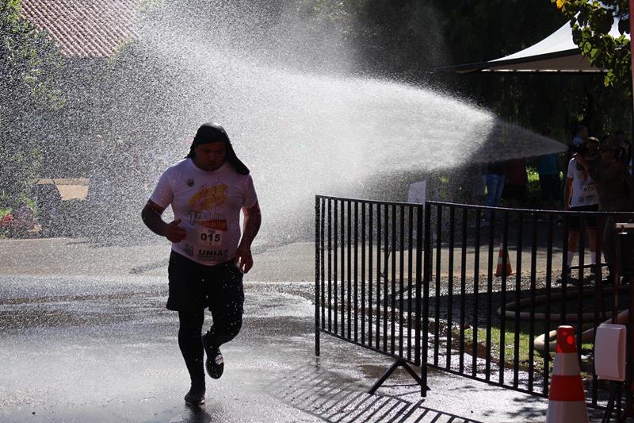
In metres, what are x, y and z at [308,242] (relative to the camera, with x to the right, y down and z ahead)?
(-0.14, 0.53, 17.67)

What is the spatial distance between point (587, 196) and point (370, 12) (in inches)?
502

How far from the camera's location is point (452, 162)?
17.8 metres

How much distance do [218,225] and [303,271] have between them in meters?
7.54

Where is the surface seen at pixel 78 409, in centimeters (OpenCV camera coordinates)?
(-142, 117, 610)

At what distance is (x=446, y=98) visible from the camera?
70.5ft

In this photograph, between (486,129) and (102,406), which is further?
(486,129)

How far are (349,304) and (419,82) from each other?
51.2ft

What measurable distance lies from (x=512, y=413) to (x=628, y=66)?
3372 millimetres

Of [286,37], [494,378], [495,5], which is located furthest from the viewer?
[286,37]

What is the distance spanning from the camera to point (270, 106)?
65.1 ft

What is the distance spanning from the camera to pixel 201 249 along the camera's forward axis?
6.34m

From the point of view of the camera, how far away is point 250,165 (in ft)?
67.5

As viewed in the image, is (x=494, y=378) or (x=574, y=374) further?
(x=494, y=378)

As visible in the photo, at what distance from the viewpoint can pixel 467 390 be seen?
6.71 meters

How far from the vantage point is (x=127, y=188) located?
21.9 m

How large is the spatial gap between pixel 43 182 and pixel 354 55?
7921mm

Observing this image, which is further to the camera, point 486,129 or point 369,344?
point 486,129

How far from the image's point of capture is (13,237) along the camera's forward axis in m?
19.1

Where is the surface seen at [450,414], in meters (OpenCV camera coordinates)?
(0.79, 1.19, 6.05)

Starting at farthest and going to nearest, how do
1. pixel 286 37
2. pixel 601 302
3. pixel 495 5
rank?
pixel 286 37 > pixel 495 5 > pixel 601 302

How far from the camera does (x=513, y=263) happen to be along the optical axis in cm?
1489

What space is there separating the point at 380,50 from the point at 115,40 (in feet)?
68.0
